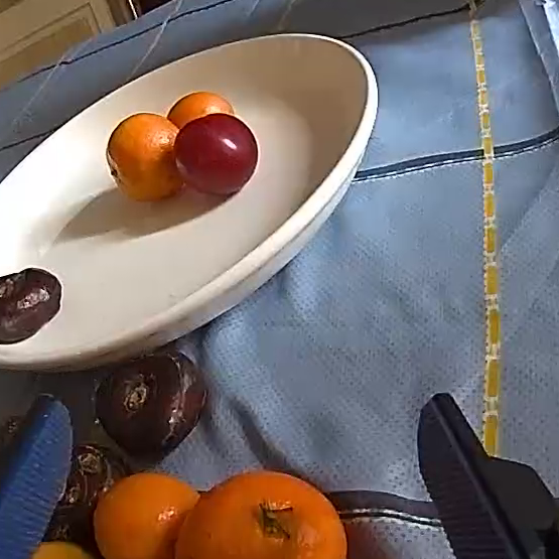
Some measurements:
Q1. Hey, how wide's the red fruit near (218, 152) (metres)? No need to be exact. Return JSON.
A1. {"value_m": 0.04}

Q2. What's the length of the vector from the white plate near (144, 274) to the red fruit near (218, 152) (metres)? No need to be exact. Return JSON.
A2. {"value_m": 0.07}

